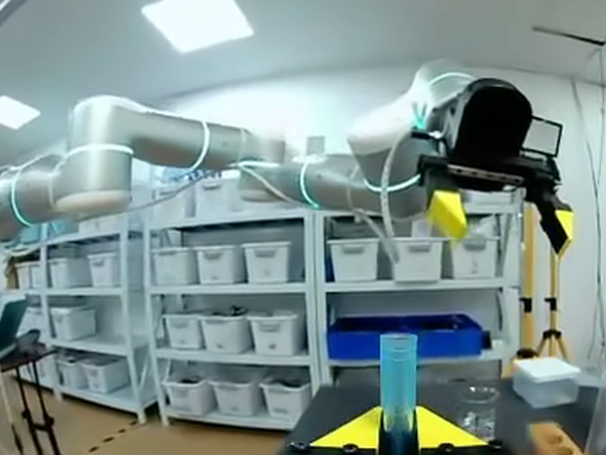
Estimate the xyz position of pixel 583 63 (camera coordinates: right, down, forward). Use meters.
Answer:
(2.017, -1.416, 1.953)

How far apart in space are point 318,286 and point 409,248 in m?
0.543

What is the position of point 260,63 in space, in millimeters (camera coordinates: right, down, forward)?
(-400, -1286, 2629)

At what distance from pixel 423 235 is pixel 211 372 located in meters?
1.770

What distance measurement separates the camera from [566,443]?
23.2 centimetres

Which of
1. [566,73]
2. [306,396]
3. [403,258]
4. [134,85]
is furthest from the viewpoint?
[134,85]

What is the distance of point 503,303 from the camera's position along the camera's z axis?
6.824 feet

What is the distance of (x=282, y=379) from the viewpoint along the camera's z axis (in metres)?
2.226

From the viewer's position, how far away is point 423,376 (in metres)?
2.036

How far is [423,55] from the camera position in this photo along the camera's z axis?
2.398 meters

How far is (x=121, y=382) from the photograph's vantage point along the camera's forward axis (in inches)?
100.95

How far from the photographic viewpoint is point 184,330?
87.54 inches

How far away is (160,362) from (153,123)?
226.4 cm

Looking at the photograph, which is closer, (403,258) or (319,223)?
(403,258)

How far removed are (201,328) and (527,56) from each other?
3010mm

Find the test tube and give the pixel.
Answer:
(399,377)

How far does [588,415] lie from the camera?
39.6 cm

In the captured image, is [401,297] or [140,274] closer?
[401,297]
